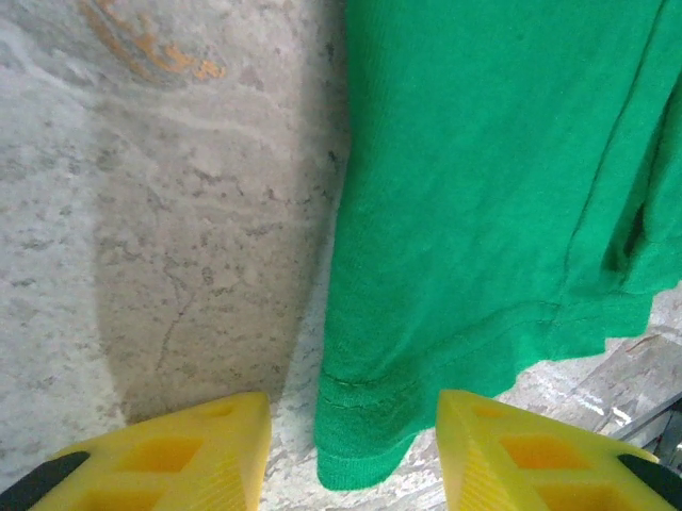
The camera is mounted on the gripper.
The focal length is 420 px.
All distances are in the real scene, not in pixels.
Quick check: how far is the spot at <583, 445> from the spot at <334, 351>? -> Around 4.7 cm
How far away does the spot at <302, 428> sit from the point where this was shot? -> Around 10.0 cm
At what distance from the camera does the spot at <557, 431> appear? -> Around 7.0 cm
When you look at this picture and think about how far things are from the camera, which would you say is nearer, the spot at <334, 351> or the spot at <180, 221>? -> The spot at <180, 221>
